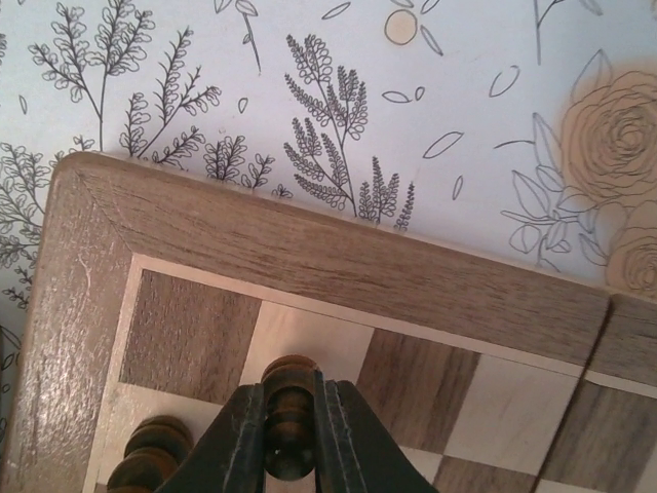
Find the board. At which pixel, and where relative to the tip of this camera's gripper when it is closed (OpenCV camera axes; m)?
(314,257), offset (0.003, -0.032, 0.013)

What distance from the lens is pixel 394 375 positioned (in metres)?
0.12

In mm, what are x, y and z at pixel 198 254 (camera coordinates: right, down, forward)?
(-32, 2, 104)

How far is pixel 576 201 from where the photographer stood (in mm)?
142

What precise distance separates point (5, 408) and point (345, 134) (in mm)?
135

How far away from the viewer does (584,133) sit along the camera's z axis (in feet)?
0.45

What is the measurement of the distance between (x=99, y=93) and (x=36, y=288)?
0.06 m

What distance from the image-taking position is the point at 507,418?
0.12 m

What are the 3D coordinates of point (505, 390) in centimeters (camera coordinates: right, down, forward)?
(4.7, 3.9, 12.2)

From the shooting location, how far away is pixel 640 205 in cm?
14.5

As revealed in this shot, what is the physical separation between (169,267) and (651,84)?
147 mm

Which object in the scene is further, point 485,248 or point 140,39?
point 485,248

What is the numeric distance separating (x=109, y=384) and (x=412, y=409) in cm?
7.9

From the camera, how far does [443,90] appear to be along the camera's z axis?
0.13 metres

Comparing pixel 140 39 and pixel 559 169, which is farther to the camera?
pixel 559 169

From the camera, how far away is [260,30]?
0.12 metres

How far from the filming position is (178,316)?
0.349 feet
